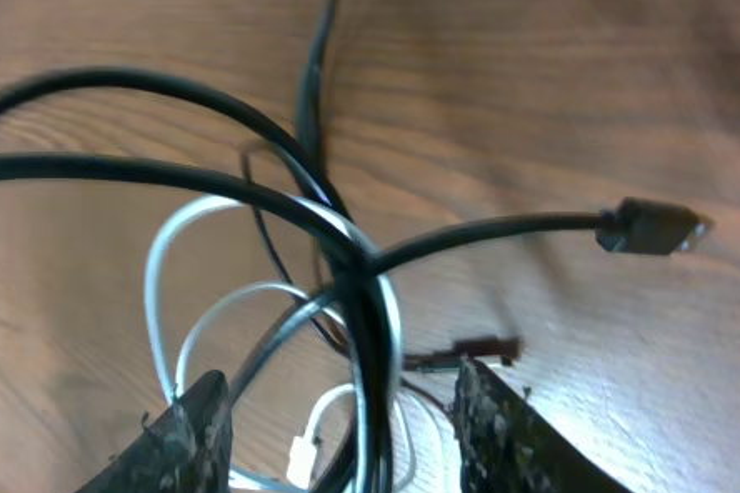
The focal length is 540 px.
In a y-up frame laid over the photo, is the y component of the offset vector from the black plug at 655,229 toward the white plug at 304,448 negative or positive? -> negative
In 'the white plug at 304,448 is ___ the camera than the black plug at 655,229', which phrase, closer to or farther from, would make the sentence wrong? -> closer to
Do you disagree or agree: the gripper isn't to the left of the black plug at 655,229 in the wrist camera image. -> disagree
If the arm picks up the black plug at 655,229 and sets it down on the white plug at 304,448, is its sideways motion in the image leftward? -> yes
